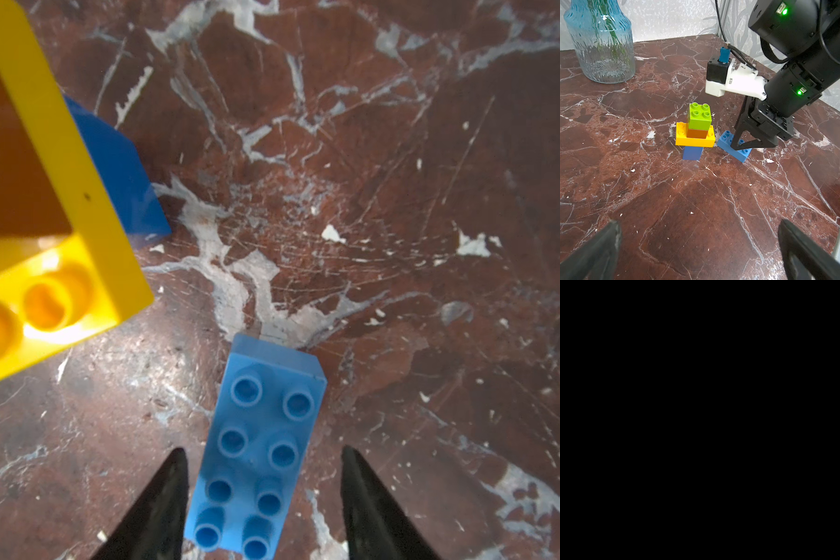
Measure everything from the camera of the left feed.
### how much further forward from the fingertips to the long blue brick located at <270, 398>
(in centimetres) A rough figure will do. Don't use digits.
one centimetre

